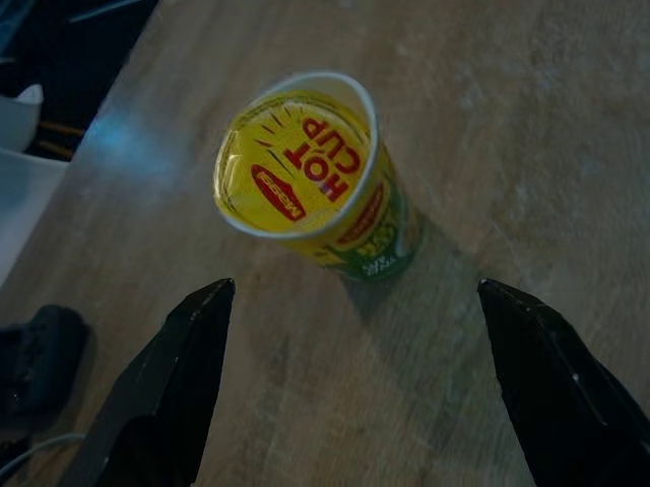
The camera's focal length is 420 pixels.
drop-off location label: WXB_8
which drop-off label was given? WXB_8
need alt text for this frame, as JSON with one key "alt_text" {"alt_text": "Wrist-camera view of a packaged food cup on a wooden table, between two dark gripper fingers"}
For this image, determine the depth of the cup at pixel (x=310, y=183). Report lengths in millimeters. Answer in JSON. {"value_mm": 188}
The surface at (x=184, y=406) is how far from the camera, in millimeters? Answer in JSON. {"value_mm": 74}
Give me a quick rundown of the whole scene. A single instant-food cup stands on a wooden surface, with two dark gripper fingers reaching in from the bottom of the frame. The lighting is dim, and there's a dark controller-like object at the lower left with a pale cable near it. Part of a white object shows at the left edge.
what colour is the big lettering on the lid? Red
depth of the surface at (x=561, y=138)
Report lengths in millimeters. Answer in JSON. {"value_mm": 227}
